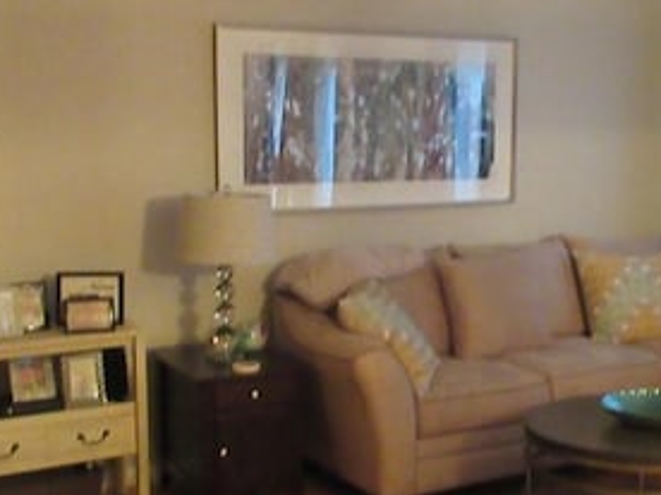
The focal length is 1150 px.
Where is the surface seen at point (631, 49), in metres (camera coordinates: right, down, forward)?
(1.50, -0.99, 5.69)

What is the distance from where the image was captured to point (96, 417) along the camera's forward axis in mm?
4158

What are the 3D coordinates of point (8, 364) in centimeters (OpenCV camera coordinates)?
(-115, 42, 423)

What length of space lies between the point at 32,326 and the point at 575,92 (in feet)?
9.30

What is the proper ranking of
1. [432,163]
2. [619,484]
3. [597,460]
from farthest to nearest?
[432,163]
[619,484]
[597,460]

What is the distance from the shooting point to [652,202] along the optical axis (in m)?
5.88

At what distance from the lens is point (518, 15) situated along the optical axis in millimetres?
5346

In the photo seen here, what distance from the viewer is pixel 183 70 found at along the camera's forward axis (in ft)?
15.0

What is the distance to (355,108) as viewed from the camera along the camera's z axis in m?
4.95

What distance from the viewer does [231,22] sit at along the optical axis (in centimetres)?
466

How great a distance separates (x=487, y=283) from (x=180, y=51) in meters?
1.56

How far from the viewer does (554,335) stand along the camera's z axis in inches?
196

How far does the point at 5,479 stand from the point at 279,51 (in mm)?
1961

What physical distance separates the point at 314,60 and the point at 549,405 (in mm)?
1795

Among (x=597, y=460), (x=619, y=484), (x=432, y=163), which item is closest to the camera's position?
(x=597, y=460)

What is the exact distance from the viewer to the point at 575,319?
508 centimetres

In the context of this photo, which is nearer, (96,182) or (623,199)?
(96,182)

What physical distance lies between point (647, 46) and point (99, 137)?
2.85 meters

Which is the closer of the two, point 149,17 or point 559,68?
point 149,17

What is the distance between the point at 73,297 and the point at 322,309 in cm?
96

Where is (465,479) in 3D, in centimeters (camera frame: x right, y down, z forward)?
(50, 86, 425)

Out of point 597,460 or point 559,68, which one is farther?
point 559,68

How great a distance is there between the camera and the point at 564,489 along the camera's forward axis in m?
4.43
